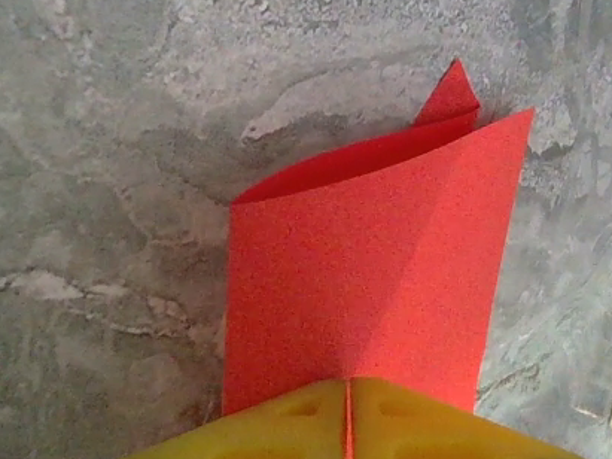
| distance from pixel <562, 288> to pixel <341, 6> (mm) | 141 |
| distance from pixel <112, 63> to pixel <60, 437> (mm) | 51 |
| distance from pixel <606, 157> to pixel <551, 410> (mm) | 99 |
